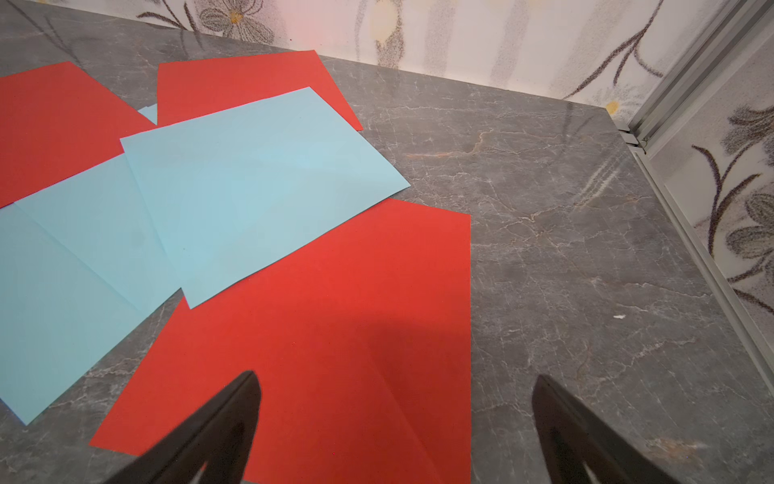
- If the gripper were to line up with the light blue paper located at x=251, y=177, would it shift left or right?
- Left.
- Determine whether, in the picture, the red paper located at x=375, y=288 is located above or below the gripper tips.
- The red paper located at x=375, y=288 appears above the gripper tips in the picture.
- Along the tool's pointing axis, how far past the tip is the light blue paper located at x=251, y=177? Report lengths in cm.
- 18 centimeters.
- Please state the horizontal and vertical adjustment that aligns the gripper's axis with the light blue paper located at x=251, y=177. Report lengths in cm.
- Left 13 centimeters and up 2 centimeters.
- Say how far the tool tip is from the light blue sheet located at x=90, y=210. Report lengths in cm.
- 28 centimeters.
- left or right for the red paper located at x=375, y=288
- Left.
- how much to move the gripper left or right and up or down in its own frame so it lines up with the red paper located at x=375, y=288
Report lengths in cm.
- Left 1 centimeter and down 3 centimeters.
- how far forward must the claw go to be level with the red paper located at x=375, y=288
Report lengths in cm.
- 10 centimeters.
